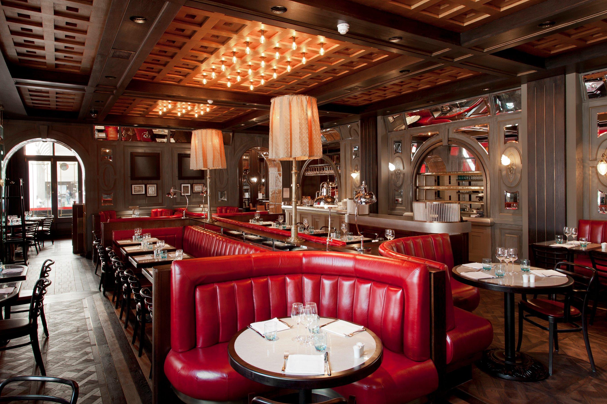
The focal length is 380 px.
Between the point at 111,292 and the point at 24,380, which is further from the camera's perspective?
the point at 111,292

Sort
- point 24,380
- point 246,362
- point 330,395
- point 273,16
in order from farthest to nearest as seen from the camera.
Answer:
1. point 273,16
2. point 330,395
3. point 246,362
4. point 24,380

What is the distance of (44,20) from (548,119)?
286 inches

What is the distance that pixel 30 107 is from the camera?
8.68m

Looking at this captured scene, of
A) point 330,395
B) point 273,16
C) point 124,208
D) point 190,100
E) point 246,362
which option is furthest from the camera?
point 124,208

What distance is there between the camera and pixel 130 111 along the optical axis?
9748mm

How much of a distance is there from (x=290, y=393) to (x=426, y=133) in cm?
737

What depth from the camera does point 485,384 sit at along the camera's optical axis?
10.7 ft

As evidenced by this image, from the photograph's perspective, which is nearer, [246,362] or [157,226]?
[246,362]

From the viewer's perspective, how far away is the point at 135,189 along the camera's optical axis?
11.0 m

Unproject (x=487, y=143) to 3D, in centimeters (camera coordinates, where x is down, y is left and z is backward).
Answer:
(-117, -369, -771)

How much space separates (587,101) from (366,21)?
4442mm

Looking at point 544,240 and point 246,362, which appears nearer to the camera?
point 246,362

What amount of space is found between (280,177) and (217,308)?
36.7 feet

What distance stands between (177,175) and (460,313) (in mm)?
9862

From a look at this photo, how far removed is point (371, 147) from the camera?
9.79 meters

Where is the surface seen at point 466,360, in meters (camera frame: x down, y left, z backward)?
(1.29, -1.33, -3.20)

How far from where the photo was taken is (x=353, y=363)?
1963 millimetres

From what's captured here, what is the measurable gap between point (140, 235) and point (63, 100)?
3.91 m

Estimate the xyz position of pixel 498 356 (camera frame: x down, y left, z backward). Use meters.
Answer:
(1.44, -1.81, -3.66)

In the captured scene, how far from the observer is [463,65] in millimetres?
5546

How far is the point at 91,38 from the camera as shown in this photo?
476 cm

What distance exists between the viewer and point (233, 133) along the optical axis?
12450 mm
